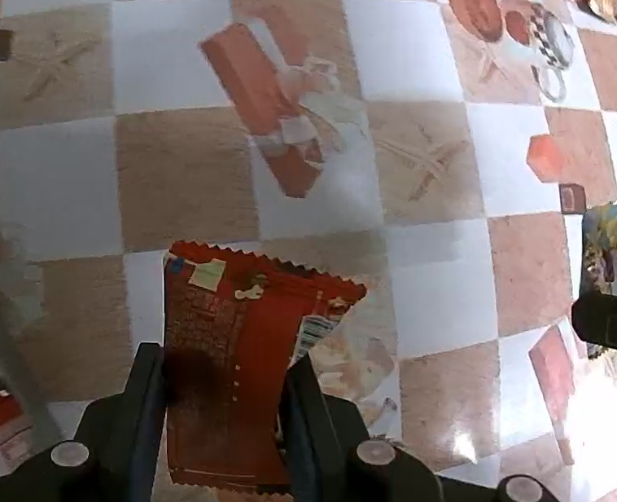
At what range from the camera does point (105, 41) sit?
21.9 centimetres

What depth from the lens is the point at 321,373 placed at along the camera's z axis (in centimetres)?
23.3

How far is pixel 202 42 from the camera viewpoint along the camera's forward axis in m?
0.23

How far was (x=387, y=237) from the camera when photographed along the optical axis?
0.813 feet

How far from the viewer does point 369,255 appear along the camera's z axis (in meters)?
0.24

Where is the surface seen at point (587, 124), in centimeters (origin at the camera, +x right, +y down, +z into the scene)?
(19.4, -8.2, 29.7)

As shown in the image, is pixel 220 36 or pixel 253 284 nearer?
pixel 253 284

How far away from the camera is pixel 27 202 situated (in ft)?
0.67

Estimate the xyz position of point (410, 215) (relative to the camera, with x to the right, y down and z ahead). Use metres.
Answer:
(0.052, -0.018, 0.252)

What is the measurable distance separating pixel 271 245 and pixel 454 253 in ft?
0.32

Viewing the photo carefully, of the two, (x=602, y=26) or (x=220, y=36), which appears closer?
(x=220, y=36)

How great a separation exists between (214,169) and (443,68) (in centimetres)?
14.5

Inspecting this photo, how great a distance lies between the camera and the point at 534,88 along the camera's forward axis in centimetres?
28.6

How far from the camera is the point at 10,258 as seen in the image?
19.9cm

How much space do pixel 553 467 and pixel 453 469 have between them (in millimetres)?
79

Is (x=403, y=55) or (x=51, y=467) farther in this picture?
(x=403, y=55)

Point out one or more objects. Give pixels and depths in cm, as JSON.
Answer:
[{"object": "red snack packet", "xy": [239, 346], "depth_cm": 10.2}]
